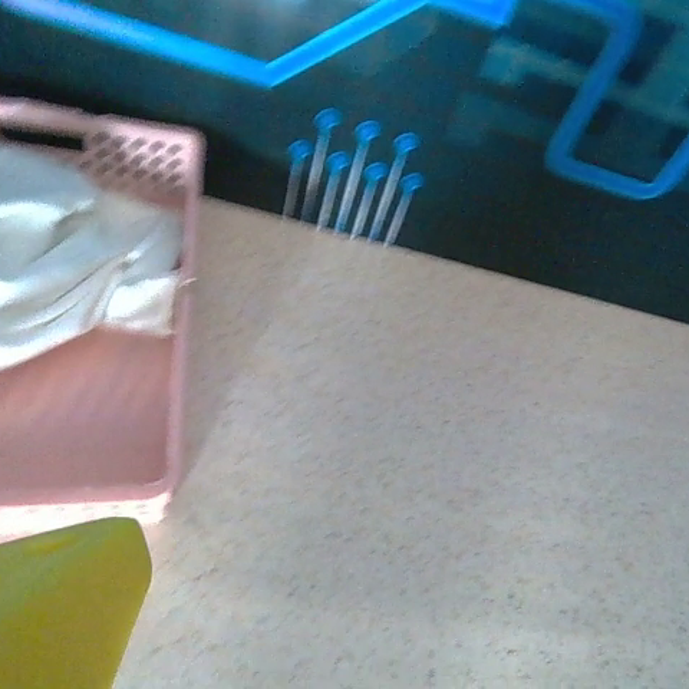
Would turning the camera to the left make the pink lattice basket at (x=178, y=286) drift toward the edge of the frame? no
Suppose the image were accidentally flipped top-to-bottom. On which side of centre would the white t-shirt at (x=42, y=267) then be, left or right? left
